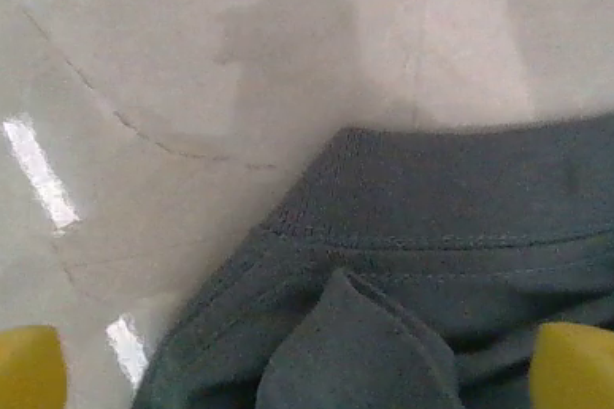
From the end effector fingertips to the soft slate-grey cloth t-shirt at [476, 217] it is 5.5 centimetres.
